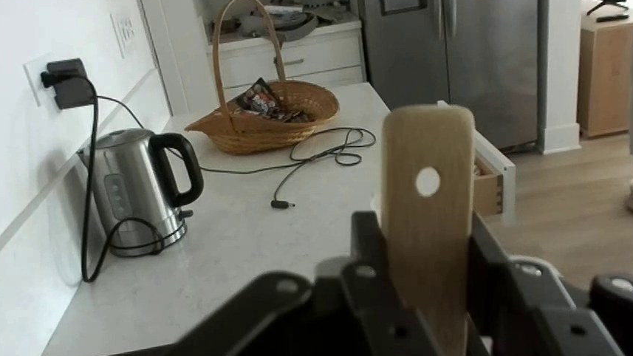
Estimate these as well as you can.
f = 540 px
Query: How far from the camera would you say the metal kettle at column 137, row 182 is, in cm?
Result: 86.7 cm
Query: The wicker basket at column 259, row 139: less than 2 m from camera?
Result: Yes
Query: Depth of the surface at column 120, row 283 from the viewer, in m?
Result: 0.828 m
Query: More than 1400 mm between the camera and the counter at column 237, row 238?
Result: No
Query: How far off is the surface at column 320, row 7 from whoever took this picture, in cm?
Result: 305.6 cm
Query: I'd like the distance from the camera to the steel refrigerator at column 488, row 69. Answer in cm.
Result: 288.6 cm
